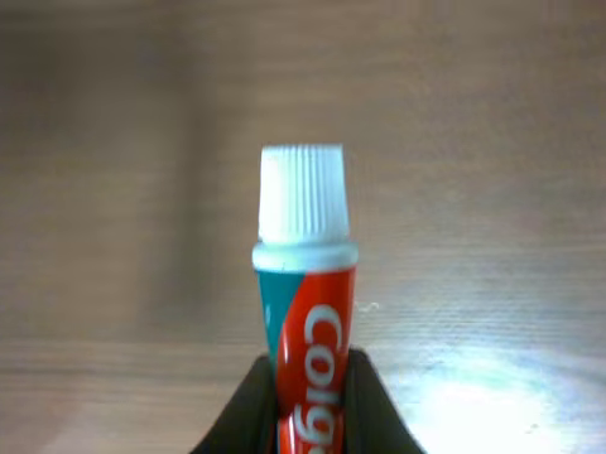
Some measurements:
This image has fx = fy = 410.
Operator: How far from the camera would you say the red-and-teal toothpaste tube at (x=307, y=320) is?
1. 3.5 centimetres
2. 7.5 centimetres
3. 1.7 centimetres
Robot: 2
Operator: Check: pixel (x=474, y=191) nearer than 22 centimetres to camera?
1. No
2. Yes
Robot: 2
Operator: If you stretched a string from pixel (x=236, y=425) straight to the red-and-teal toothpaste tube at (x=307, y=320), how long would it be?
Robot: 2.1 centimetres.
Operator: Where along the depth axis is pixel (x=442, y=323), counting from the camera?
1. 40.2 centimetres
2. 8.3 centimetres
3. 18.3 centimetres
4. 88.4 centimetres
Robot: 3
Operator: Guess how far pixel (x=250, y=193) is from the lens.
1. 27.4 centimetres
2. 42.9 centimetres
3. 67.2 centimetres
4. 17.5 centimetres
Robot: 4
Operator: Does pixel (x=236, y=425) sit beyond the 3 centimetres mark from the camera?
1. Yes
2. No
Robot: 1
